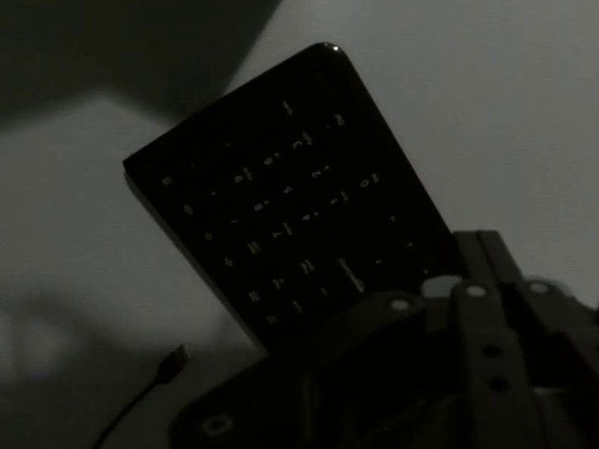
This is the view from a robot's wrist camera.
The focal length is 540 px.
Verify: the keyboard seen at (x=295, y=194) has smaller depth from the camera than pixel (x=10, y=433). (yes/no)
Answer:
yes
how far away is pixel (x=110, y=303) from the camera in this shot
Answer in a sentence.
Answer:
Pixel (x=110, y=303) is at a depth of 38.8 cm.
